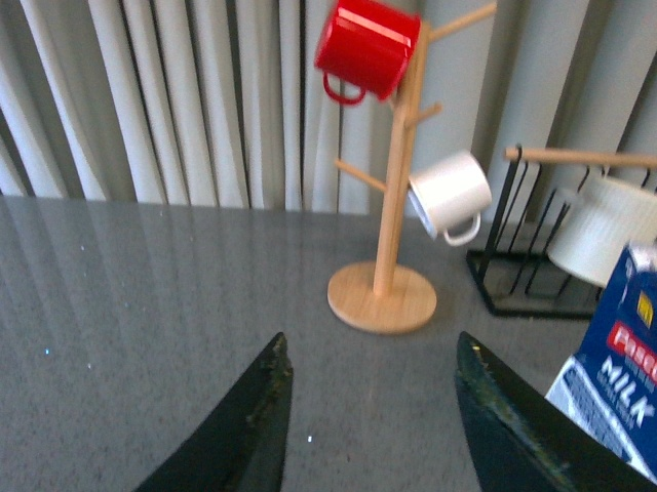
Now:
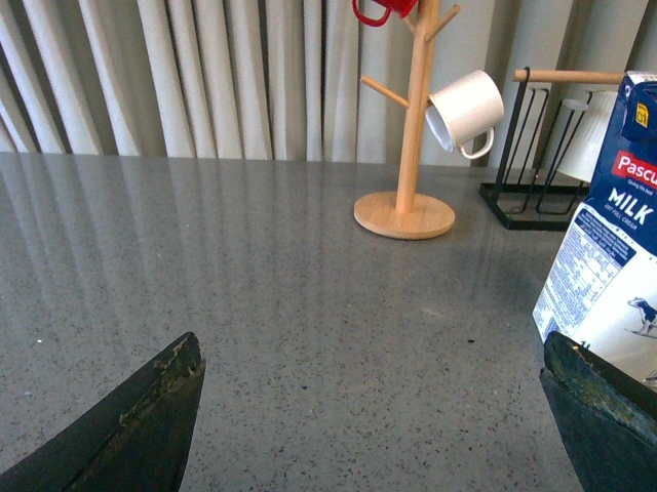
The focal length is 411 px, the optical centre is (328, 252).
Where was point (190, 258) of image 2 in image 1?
[139, 361]
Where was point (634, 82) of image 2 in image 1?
[637, 265]
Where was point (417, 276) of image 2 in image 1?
[389, 390]
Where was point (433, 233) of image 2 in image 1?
[411, 326]
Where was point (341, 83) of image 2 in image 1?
[321, 135]
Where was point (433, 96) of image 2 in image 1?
[414, 181]
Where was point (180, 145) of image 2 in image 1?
[150, 190]
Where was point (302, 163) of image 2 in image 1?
[279, 214]
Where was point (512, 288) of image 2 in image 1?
hidden
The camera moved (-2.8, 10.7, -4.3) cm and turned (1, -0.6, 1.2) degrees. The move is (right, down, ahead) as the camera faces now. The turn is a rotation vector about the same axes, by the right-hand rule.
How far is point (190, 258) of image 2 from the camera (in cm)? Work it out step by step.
Same point in image 1: (139, 361)
Lens distortion: small
Corrected for the turn = (139, 361) rotated by (-1, 0.6, -1.2) degrees = (146, 372)
Shift in y = 372 − 258 = 114 px
Pixels from centre = 372 − 252 = 120 px
Depth = (focal length × move down − pixels from centre × move ahead) / shift = (411 × 10.7 − 120 × (-4.3)) / 114 = (4397.7 − (-516)) / 114 = 4913.7 / 114 = 43.1 cm
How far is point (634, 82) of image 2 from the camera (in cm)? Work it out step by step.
Same point in image 1: (637, 265)
Lens distortion: small
Corrected for the turn = (637, 265) rotated by (-1, 0.6, -1.2) degrees = (644, 266)
Shift in y = 266 − 82 = 184 px
Pixels from centre = 266 − 252 = 14 px
Depth = (focal length × move down − pixels from centre × move ahead) / shift = (411 × 10.7 − 14 × (-4.3)) / 184 = (4397.7 − (-60.2)) / 184 = 4457.9 / 184 = 24.2 cm
